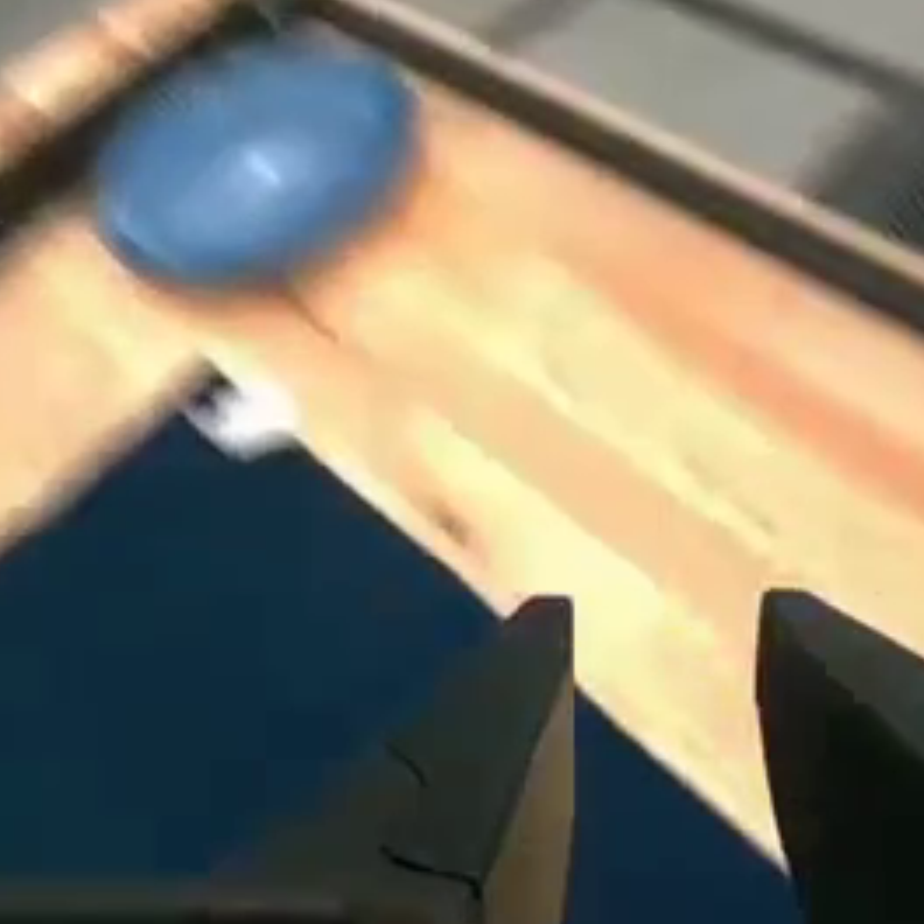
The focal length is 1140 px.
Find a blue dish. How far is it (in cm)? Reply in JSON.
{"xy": [257, 159], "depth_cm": 73.0}
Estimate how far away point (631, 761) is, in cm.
47.0
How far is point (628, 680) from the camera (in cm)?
49.1
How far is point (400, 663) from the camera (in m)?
0.518
